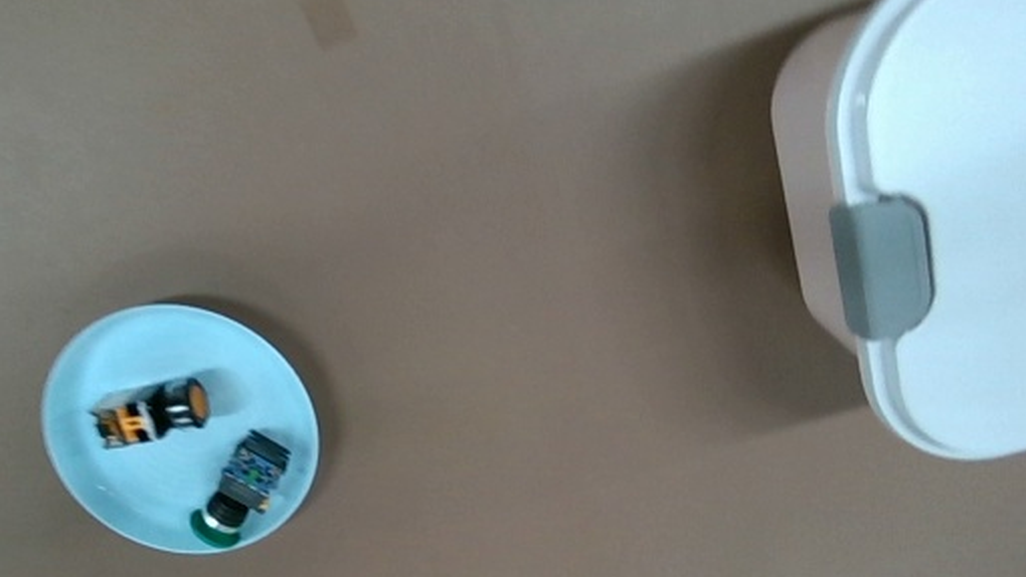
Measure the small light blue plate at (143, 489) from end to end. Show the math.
True size ≈ 18.6 cm
Opposite edges: (82, 331), (279, 527)
Size in the image = √((279 − 82)² + (527 − 331)²) = 278 px
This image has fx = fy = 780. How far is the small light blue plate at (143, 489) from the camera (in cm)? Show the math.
Depth = focal length × true size ÷ size in the image = 780 × 18.6 ÷ 278 = 52.2 cm
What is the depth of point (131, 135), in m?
0.476
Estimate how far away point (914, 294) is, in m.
0.344
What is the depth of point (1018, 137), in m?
0.322
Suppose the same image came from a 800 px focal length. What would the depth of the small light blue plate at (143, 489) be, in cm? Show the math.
Depth = focal length × true size ÷ size in the image = 800 × 18.6 ÷ 278 = 53.5 cm
